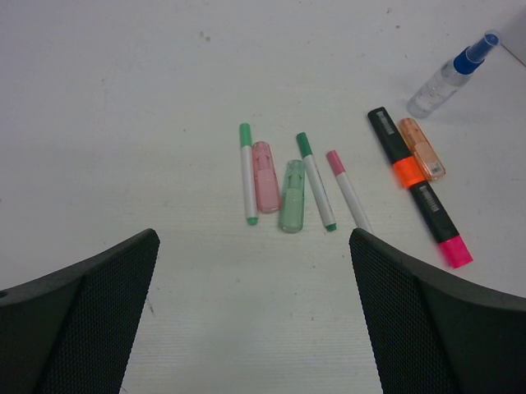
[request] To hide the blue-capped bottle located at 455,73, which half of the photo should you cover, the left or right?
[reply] right
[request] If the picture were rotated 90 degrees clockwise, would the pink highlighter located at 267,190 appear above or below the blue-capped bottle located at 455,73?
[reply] above
